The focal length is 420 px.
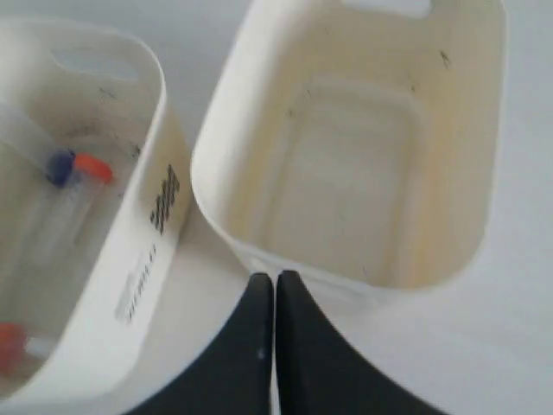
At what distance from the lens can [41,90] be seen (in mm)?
395

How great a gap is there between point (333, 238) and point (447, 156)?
117 millimetres

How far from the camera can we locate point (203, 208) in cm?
26.7

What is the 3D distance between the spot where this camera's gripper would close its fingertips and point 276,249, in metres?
0.262

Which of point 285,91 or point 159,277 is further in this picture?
point 285,91

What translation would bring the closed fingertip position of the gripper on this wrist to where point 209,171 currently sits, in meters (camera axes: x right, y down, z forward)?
(-0.048, -0.045, 0.195)

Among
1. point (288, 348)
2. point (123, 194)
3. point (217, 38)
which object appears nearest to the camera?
point (288, 348)

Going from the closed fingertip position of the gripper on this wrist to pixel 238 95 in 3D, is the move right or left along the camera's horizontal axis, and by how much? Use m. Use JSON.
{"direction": "left", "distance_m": 0.029}

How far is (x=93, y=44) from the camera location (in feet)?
1.108

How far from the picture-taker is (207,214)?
25.8cm

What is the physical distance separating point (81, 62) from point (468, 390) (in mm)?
412

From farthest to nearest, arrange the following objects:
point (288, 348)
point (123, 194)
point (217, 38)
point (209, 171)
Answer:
1. point (217, 38)
2. point (123, 194)
3. point (209, 171)
4. point (288, 348)

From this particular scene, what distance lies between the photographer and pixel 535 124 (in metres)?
0.435

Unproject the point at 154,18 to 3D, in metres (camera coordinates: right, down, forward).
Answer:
(-0.140, -0.199, 0.499)

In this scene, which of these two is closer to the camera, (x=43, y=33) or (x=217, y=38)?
(x=43, y=33)

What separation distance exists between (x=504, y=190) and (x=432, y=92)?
11.5cm

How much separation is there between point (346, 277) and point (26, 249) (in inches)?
11.44

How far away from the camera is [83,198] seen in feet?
1.353

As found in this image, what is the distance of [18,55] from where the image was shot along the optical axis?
359 millimetres

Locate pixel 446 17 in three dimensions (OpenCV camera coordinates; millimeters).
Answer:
(140, -141, 351)

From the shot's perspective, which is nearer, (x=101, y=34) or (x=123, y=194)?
(x=101, y=34)

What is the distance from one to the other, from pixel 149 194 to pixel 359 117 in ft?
0.762

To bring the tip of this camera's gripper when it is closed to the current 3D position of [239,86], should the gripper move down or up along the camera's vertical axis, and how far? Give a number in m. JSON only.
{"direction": "up", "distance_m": 0.115}

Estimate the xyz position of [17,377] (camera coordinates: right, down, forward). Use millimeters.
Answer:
(-212, 155, 354)

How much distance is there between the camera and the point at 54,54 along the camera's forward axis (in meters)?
0.362

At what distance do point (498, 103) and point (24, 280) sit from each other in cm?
40.3

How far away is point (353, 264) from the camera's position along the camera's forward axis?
14.58 inches
